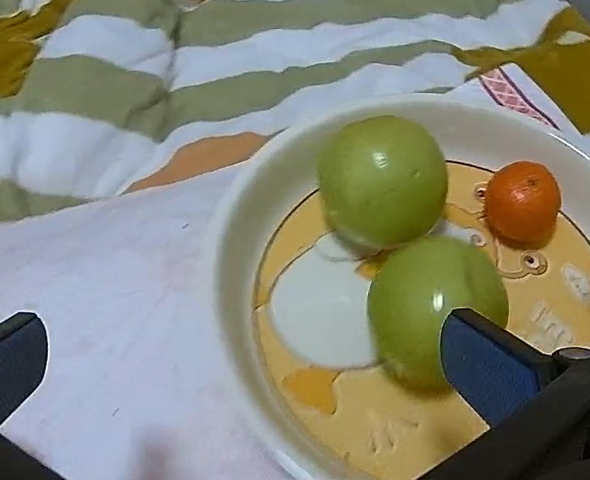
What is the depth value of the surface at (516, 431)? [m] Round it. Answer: About 0.08 metres from the camera.
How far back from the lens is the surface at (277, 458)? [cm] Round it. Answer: About 20 centimetres from the camera.
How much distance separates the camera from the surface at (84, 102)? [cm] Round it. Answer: That's 54 centimetres.
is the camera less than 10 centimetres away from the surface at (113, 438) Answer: Nope.
